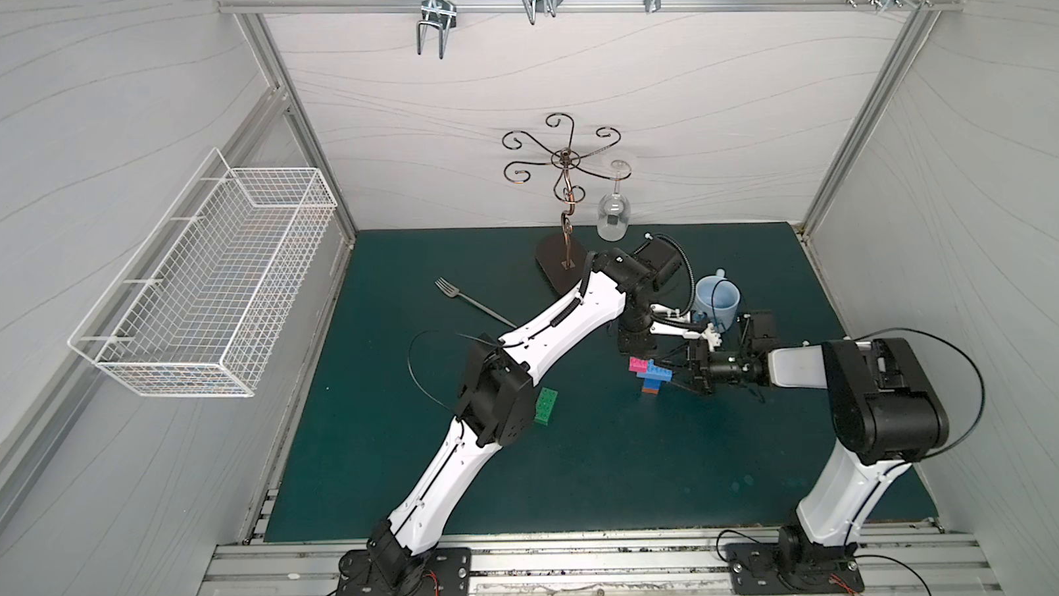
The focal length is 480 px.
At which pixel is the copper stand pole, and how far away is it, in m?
(566, 162), 0.916 m
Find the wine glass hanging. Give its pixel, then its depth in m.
(614, 215), 1.003 m
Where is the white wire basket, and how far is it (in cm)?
(204, 299), 69.9 cm
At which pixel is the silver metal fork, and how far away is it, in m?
(447, 288), 1.133 m
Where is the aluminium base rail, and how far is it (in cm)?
(903, 562), 68.1 cm
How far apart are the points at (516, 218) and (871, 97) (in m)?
0.835
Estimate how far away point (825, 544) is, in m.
0.644
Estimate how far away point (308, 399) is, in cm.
94.9
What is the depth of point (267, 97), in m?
0.917
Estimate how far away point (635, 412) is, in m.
0.943
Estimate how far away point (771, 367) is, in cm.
74.0
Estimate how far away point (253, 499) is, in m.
0.867
